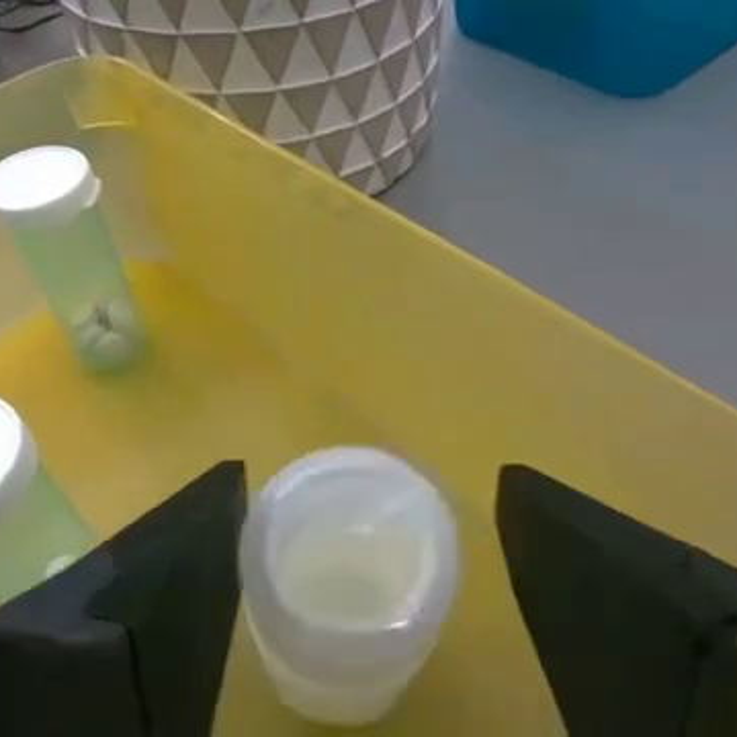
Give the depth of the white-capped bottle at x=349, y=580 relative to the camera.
Approx. 9.4 cm.
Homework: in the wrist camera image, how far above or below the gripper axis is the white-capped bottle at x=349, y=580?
0.4 cm down.
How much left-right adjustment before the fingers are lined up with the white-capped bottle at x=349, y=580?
0.5 cm left.
